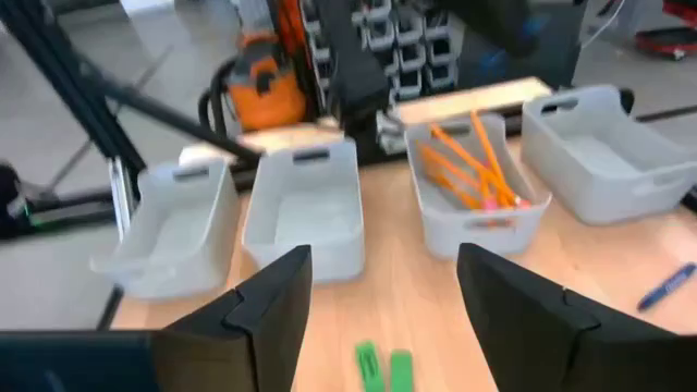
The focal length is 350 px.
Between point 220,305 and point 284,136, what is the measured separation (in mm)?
665

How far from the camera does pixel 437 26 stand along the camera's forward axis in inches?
79.08

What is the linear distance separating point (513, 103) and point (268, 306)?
675mm

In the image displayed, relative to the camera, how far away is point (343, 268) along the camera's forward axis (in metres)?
0.405

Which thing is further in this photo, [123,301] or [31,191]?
[31,191]

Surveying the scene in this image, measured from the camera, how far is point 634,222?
16.71 inches

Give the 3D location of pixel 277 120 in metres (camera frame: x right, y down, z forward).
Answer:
(-0.453, -0.483, 2.187)

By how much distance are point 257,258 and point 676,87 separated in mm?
2826

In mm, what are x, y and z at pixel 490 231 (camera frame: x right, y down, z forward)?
(153, 36, 384)

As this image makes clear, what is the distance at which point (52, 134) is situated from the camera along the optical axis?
2942 millimetres

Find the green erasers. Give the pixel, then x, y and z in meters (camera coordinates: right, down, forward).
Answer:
(402, 374), at (0.049, 0.166, 0.330)

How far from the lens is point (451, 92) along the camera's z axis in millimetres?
2228

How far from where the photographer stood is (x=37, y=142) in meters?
2.873

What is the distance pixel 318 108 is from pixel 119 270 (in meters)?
2.042

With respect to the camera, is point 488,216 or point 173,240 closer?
point 488,216

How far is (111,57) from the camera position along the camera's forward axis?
439.5 centimetres

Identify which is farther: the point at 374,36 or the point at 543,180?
the point at 374,36

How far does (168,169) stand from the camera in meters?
0.529
